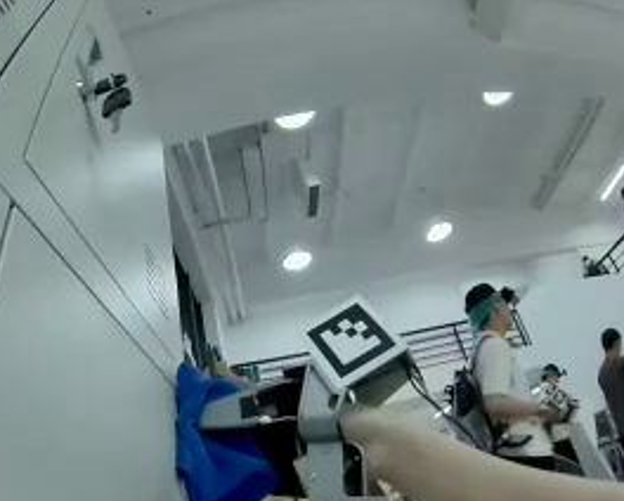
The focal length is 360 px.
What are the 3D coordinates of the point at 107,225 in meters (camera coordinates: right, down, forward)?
(-0.137, -0.023, 0.222)

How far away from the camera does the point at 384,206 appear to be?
20.301 feet

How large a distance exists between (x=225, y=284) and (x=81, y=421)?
6.154 meters

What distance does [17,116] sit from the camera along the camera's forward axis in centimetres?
12.9

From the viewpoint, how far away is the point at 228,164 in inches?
191.22

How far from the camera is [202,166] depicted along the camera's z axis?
14.632 ft

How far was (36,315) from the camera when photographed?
0.352 feet

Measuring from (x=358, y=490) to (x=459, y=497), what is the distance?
0.271 feet

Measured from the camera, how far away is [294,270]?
21.442 ft

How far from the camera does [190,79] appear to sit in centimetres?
143.2

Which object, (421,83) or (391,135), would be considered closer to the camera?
(421,83)

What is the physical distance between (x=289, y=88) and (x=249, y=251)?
4686 millimetres

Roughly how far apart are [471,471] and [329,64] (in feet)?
5.231

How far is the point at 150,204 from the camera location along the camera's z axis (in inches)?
15.44

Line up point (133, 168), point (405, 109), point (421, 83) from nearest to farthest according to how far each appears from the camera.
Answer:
point (133, 168), point (421, 83), point (405, 109)

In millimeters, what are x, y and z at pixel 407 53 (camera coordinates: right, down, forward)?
(447, -856, 1615)

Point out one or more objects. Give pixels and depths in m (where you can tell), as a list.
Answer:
- blue cloth (216, 445): 0.273 m
- hall (606, 384)

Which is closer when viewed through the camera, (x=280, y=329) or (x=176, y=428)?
(x=176, y=428)
